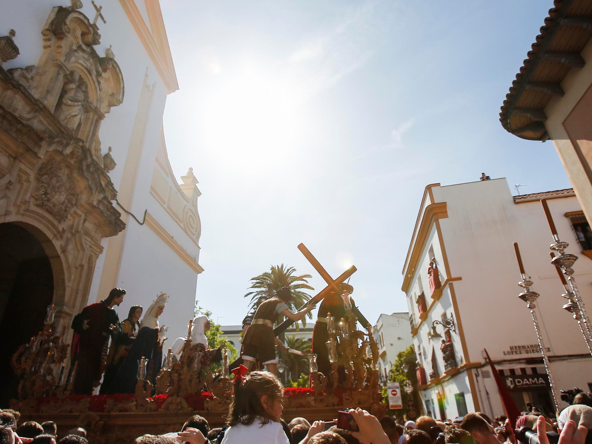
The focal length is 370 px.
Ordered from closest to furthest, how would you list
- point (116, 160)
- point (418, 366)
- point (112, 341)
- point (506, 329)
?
point (112, 341) < point (116, 160) < point (506, 329) < point (418, 366)

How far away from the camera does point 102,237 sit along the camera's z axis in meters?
10.7

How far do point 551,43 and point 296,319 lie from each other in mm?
7530

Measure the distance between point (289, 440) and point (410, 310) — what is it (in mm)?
26533

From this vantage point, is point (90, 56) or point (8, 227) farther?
point (90, 56)

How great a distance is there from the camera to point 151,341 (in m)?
6.20

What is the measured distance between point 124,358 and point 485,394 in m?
12.7

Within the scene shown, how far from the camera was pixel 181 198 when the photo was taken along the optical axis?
57.2 feet

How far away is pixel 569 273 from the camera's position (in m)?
3.80

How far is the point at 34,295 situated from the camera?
358 inches

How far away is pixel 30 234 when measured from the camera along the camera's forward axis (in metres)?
8.79

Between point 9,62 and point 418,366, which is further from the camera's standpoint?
point 418,366

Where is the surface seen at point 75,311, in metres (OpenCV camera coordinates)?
(-5.18, 2.11, 9.12)

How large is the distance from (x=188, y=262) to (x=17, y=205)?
9758 mm

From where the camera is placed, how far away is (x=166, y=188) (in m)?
16.0

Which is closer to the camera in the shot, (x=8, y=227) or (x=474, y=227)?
(x=8, y=227)

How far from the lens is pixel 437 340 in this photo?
19.2 metres

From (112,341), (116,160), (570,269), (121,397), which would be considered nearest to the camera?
(570,269)

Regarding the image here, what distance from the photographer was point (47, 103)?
874cm

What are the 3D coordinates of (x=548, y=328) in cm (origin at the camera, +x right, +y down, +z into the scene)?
(990, 418, 1403)

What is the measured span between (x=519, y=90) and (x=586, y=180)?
2521 mm

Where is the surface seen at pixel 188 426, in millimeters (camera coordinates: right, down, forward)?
(-910, 1757, 3263)

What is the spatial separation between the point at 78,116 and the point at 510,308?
16.4 meters
